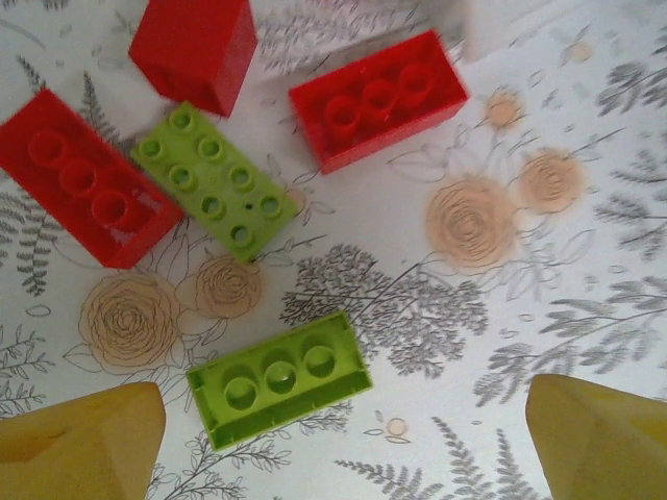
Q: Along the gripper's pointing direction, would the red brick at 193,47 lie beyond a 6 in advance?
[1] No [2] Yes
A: 1
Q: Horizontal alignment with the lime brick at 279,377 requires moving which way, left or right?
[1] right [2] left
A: 2
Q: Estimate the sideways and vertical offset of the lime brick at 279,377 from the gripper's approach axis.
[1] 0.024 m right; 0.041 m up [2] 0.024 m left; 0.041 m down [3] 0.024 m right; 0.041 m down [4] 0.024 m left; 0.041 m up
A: 2
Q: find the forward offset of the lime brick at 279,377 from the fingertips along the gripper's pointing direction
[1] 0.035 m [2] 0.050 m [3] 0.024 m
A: 2
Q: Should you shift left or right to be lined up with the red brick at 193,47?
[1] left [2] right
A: 1
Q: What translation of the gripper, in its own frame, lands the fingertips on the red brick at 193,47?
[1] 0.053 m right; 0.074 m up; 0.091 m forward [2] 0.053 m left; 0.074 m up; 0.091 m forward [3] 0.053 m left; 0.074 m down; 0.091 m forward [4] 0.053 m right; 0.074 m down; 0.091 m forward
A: 2
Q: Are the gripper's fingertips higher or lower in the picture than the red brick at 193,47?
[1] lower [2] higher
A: 1
